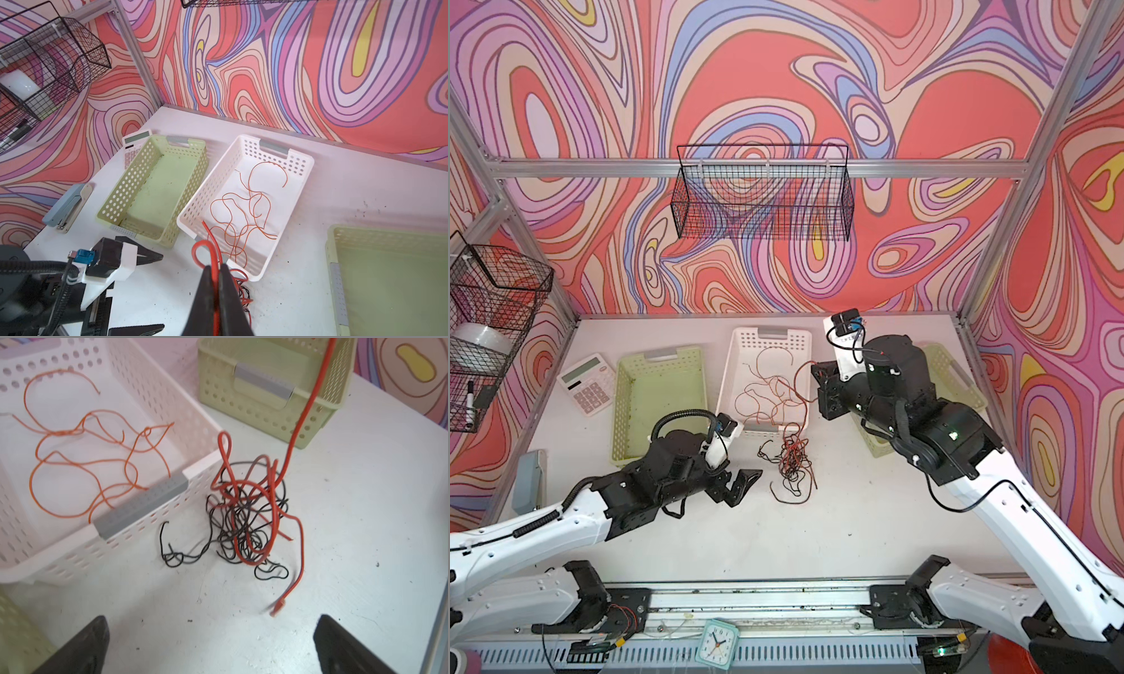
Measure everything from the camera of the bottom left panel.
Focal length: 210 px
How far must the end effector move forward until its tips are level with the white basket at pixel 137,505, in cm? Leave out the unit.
8.8

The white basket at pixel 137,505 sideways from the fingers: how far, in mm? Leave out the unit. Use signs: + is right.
-57

